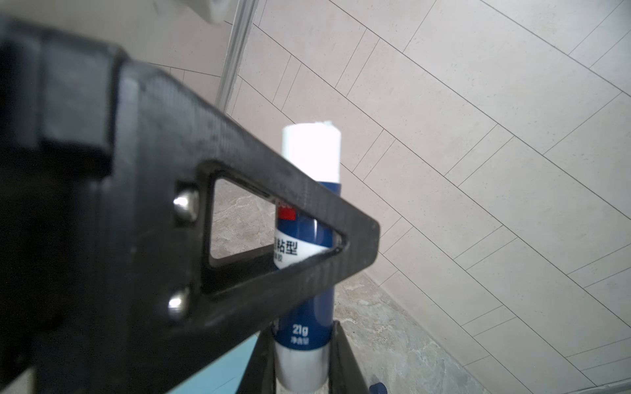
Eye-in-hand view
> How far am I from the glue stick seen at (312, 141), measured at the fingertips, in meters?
0.076 m
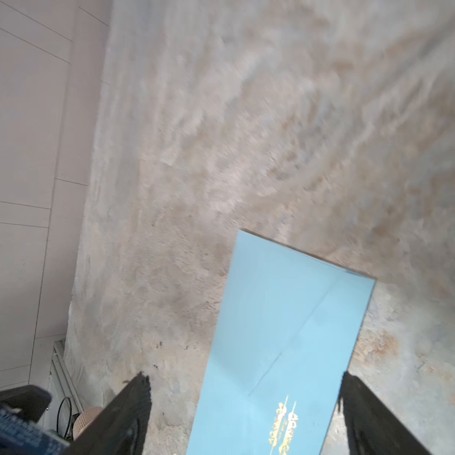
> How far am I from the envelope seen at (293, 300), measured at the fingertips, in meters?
0.091 m
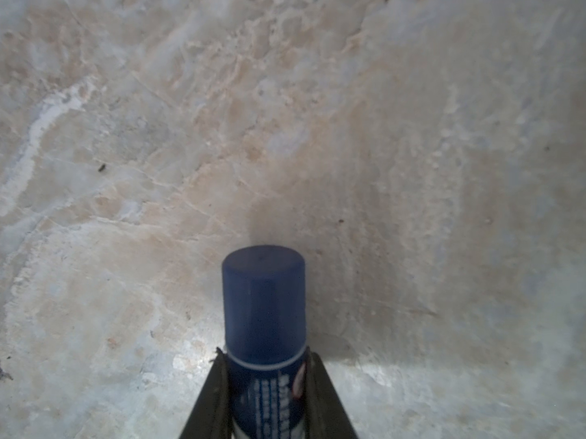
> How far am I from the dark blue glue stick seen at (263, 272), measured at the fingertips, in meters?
0.042 m
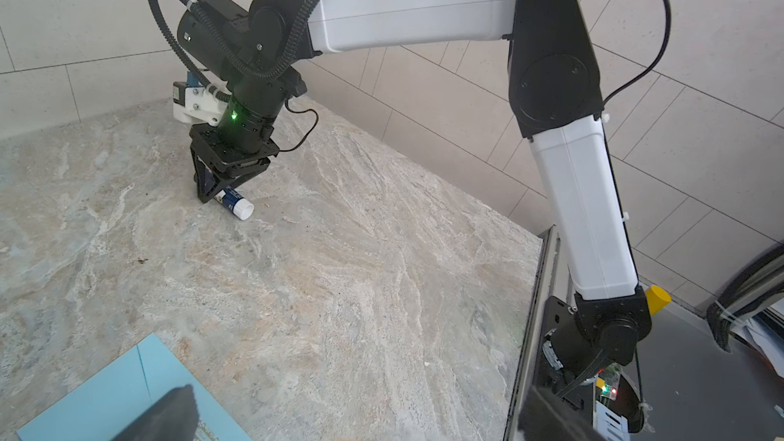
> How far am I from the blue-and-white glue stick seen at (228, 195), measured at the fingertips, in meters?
0.444 m
